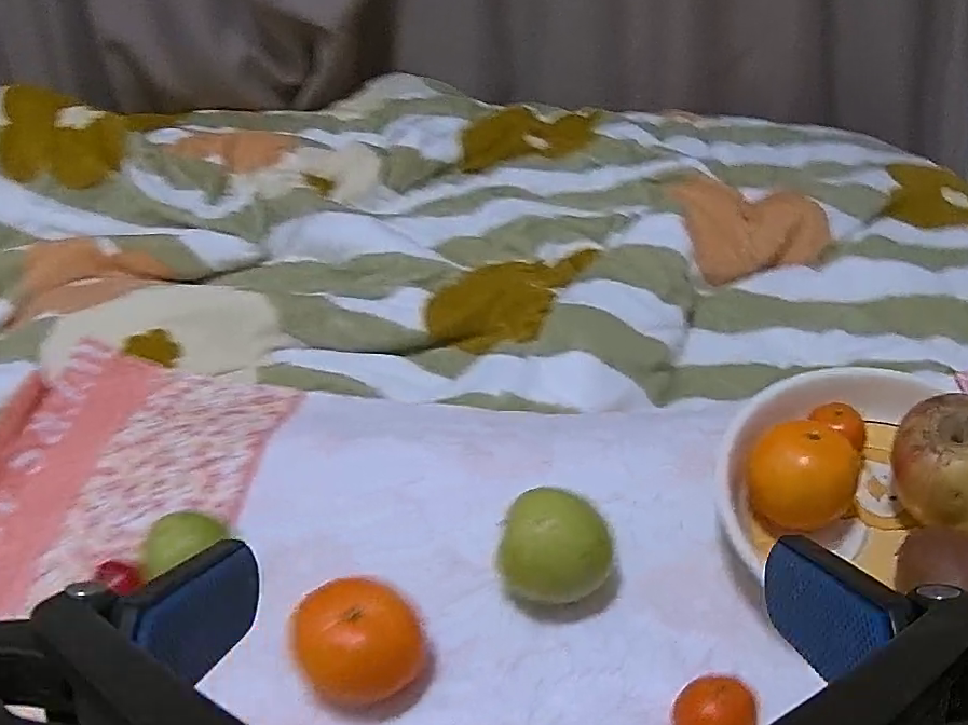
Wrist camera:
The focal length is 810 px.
Input: If a laser dot intended for the green apple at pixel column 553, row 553 fell on the orange at pixel column 355, row 637, would the dot be off to the left or right of where it should be?
Output: left
Input: If a tracker's offset is estimated x minus true x (rightward positive), and it put the estimate on the orange at pixel column 355, row 637 when the truth was the green apple, is the offset positive or negative?
Output: negative
